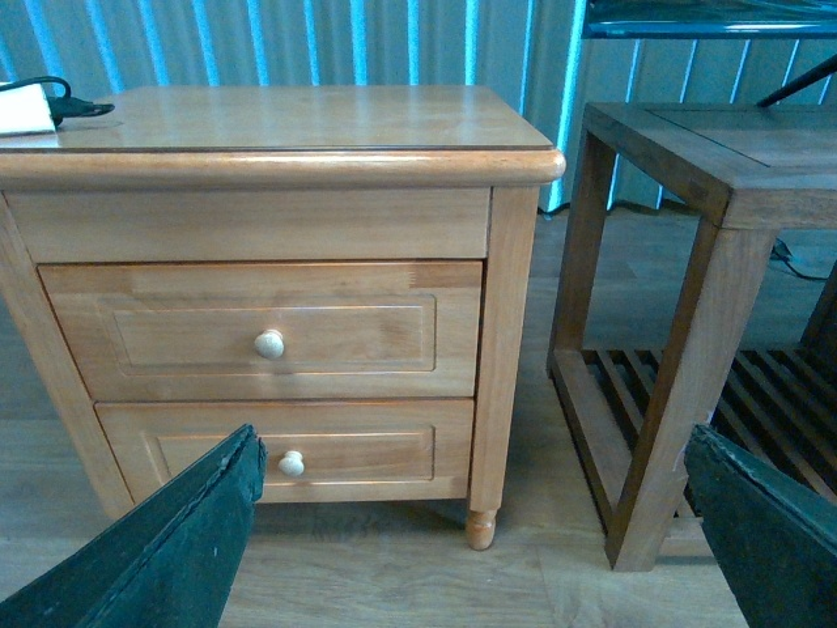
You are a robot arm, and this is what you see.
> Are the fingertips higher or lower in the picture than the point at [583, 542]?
Higher.
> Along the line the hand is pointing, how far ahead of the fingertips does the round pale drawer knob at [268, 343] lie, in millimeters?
Around 303 mm.
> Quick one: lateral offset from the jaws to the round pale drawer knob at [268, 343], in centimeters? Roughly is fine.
Left: 14 cm.
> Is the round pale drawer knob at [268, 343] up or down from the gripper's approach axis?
Down.
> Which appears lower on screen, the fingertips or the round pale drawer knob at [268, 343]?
The fingertips.
